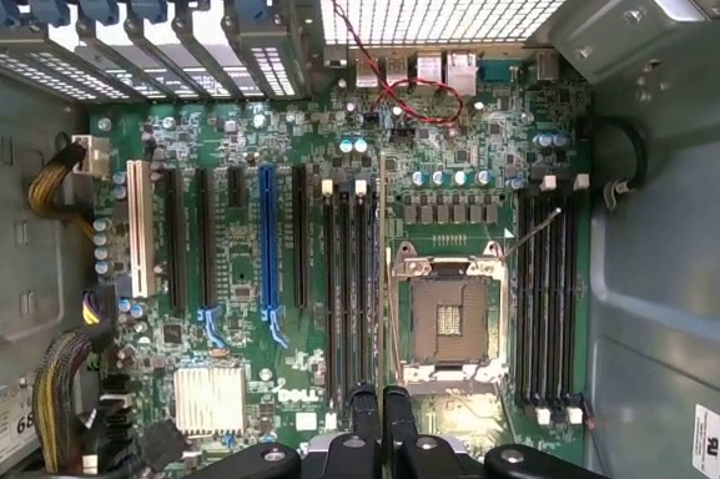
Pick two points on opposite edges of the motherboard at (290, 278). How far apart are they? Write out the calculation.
Real size: about 30.9 cm
Edges: (113, 290), (587, 258)
Apparent size = sqrt((587 - 113)^2 + (290 - 258)^2) = 475 px
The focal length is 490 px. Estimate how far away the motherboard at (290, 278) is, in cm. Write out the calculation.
Depth = focal length * real size / apparent size = 490 * 30.9 / 475 = 31.9 cm
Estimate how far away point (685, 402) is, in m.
0.228
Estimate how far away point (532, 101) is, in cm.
31.0
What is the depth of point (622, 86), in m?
0.269
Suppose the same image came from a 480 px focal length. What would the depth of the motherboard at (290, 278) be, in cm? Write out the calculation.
Depth = focal length * real size / apparent size = 480 * 30.9 / 475 = 31.2 cm
